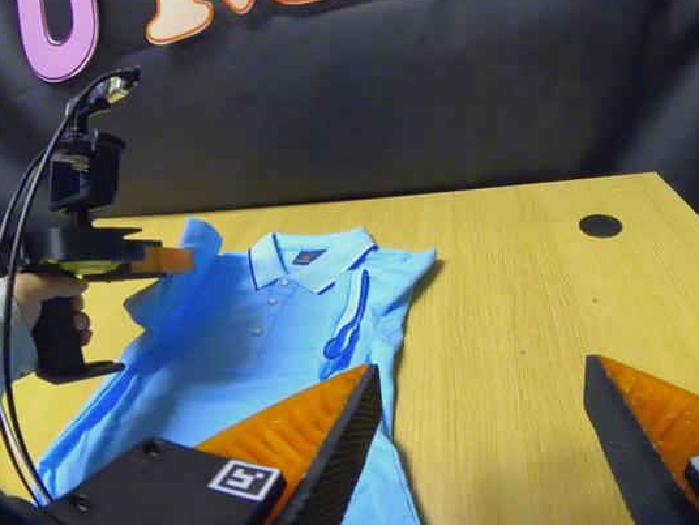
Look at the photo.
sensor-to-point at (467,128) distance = 54 cm
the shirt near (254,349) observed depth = 42 cm
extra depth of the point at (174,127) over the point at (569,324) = 27 cm
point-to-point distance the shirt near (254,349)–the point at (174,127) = 43 cm
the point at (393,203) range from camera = 62 cm
